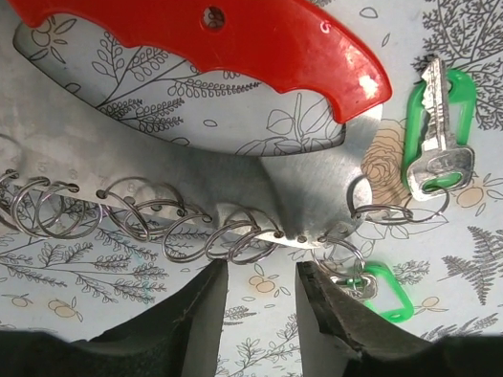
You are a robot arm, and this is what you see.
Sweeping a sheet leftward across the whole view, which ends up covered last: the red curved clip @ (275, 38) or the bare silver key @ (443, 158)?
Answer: The red curved clip
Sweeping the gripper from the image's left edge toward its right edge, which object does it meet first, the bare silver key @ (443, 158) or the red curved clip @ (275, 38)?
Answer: The red curved clip
